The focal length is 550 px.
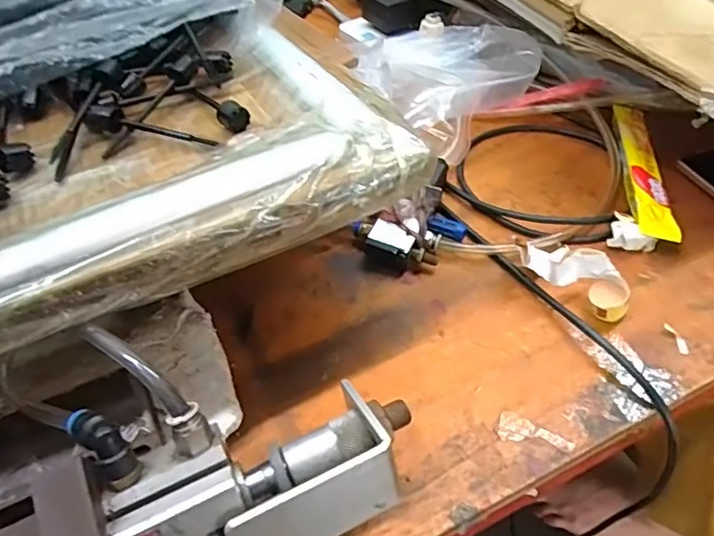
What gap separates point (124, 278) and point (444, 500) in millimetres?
208

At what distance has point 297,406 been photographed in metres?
0.36

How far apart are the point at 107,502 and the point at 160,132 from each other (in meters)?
0.20

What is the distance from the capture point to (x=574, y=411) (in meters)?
0.34

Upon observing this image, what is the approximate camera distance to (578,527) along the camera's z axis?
0.79 metres

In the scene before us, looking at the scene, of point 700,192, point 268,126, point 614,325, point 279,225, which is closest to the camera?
point 279,225

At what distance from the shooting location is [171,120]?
1.117ft

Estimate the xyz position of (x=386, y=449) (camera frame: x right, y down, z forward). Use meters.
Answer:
(0.013, 0.080, 0.245)

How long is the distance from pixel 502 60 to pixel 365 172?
0.34 meters

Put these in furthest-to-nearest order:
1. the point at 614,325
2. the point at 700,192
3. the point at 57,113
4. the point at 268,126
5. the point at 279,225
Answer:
1. the point at 700,192
2. the point at 614,325
3. the point at 57,113
4. the point at 268,126
5. the point at 279,225

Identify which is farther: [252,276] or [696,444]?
[696,444]

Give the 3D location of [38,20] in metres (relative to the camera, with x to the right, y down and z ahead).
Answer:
(-0.182, -0.142, 0.314)

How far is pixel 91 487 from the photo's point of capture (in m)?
0.23

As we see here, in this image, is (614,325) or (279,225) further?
(614,325)

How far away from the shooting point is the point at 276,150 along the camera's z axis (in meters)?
0.29

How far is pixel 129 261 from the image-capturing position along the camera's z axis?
25.5 cm

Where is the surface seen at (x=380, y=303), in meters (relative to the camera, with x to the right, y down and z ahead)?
(0.017, 0.027, 0.412)

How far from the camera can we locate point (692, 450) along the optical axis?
48.9 centimetres

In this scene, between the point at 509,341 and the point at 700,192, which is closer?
the point at 509,341

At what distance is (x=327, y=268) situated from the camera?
1.435 feet

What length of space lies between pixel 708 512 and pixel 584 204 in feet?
1.02

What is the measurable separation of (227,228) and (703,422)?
43.2 cm

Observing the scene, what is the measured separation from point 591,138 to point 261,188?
0.38 metres
